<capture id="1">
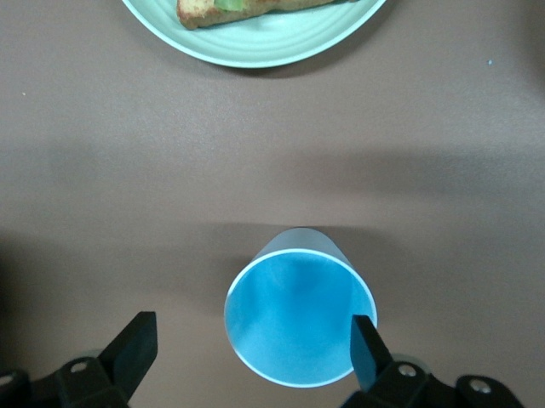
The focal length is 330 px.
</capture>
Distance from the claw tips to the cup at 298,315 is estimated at 7.3 centimetres.
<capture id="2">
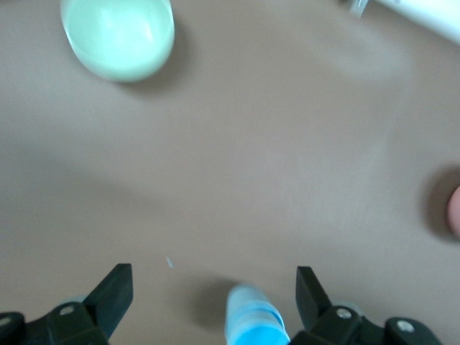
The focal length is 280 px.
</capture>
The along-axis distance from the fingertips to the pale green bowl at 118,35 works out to 25.6 centimetres.
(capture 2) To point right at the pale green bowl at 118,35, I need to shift 15.3 centimetres to the left and 24.2 centimetres up.
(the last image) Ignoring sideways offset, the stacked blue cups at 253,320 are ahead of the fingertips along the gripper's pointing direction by 15.4 centimetres.
